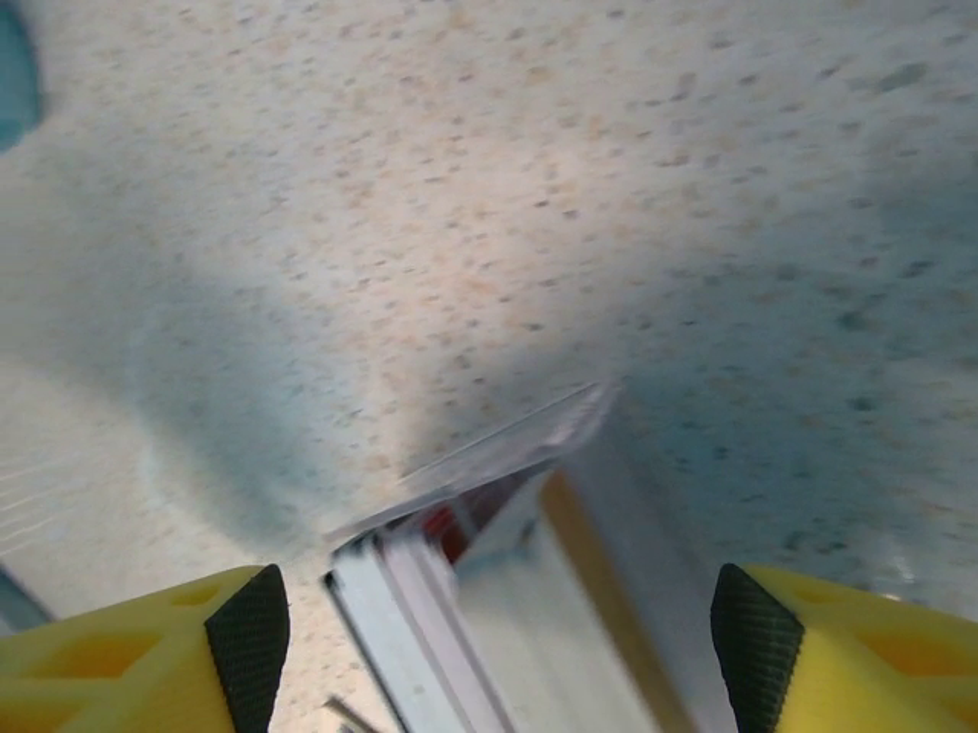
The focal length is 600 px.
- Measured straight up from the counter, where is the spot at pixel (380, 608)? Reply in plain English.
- The spot at pixel (380, 608) is 59 mm above the counter.
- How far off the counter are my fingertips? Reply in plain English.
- To bring its tips level with the counter, the hand must descend 72 mm.
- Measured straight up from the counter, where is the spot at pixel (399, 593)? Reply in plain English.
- The spot at pixel (399, 593) is 58 mm above the counter.
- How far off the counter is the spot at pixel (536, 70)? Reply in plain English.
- Relative to the counter, the height of the spot at pixel (536, 70) is 0 mm.
